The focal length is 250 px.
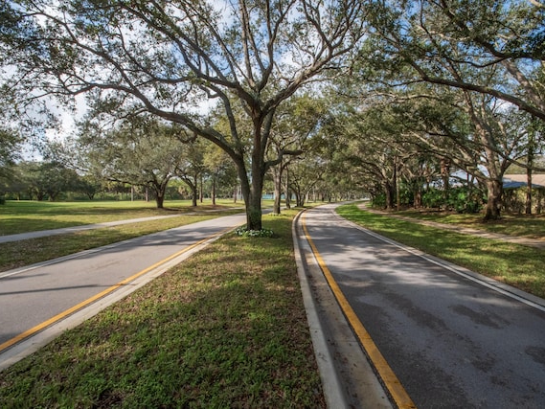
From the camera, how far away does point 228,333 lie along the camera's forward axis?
316cm

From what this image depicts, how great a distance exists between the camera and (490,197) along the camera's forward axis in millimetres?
15931

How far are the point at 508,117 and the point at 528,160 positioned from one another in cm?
350

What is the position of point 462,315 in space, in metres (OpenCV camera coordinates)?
(2.97, 1.74, 3.91)

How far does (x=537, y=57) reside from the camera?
5979 mm

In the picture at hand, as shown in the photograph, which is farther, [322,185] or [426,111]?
[322,185]

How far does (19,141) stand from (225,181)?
29991mm

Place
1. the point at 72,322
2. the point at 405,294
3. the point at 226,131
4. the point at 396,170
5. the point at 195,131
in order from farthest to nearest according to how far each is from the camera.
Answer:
the point at 396,170, the point at 226,131, the point at 195,131, the point at 405,294, the point at 72,322

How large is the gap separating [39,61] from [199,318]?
919 centimetres

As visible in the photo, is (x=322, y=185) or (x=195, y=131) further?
(x=322, y=185)

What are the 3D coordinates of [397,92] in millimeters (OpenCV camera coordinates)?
(6802, -6120, 13634)

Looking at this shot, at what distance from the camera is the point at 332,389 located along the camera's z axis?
2311mm

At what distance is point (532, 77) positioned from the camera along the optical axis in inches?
526

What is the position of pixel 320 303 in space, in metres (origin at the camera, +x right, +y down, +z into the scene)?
(0.84, 1.72, 4.36)

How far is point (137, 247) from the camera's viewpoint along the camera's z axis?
8721 mm

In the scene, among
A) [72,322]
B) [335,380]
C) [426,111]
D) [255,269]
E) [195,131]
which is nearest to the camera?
[335,380]

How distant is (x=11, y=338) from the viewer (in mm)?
3197

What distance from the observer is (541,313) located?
13.0 ft

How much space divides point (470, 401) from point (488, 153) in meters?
18.5

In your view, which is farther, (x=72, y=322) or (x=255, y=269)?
(x=255, y=269)

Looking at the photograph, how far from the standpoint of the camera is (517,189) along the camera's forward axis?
804 inches

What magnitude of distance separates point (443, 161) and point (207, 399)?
25351 millimetres

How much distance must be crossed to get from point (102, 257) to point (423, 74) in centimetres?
1131
